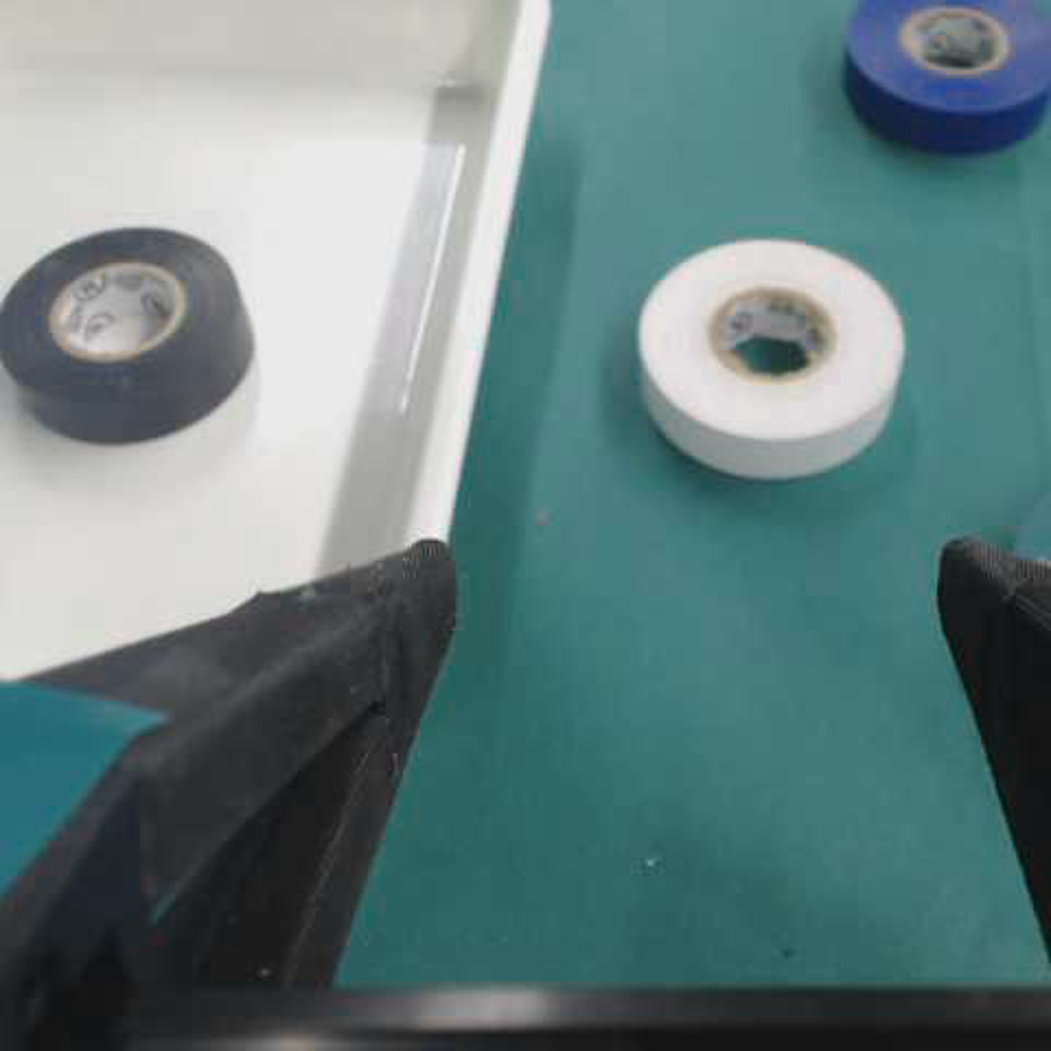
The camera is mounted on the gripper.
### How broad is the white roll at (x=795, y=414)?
Approx. 7.4 centimetres.

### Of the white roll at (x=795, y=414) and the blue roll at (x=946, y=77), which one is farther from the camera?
The blue roll.

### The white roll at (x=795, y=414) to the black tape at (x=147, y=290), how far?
Approx. 19.1 centimetres.

